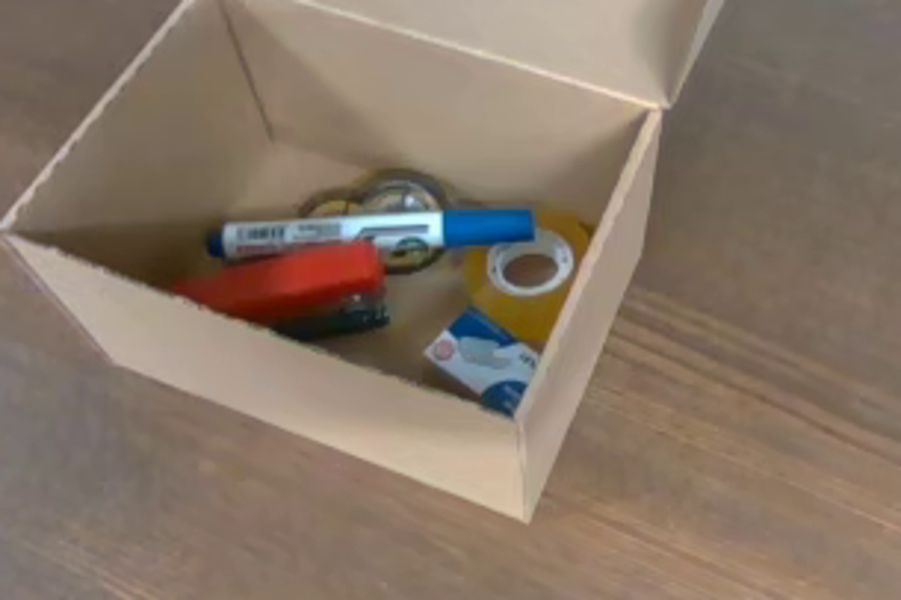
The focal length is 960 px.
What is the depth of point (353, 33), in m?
0.378
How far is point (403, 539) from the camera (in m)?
0.371
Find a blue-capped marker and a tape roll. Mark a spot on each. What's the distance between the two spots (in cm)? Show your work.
Blue-capped marker: pixel (453, 229), depth: about 40.4 cm
Tape roll: pixel (521, 273), depth: about 41.3 cm
Gap across the image: about 3.4 cm
Depth gap = 41.3 - 40.4 = 0.9 cm
Straight-line distance = sqrt(gap across the image^2 + depth gap^2) = sqrt(3.4^2 + 0.9^2) = 3.5 cm
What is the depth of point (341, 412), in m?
0.342
